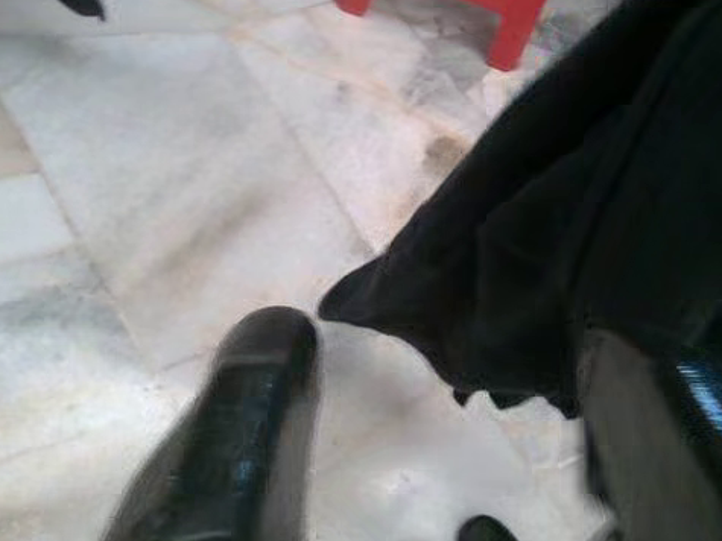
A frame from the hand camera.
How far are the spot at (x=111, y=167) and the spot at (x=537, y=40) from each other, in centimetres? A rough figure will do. 76 cm
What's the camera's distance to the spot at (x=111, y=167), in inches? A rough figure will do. 31 in
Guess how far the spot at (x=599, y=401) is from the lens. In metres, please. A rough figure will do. 0.09 m
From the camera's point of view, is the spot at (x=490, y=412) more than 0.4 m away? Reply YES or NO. YES
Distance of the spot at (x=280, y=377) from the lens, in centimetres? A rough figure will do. 8 cm
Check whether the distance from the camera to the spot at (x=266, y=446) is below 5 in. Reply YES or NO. YES
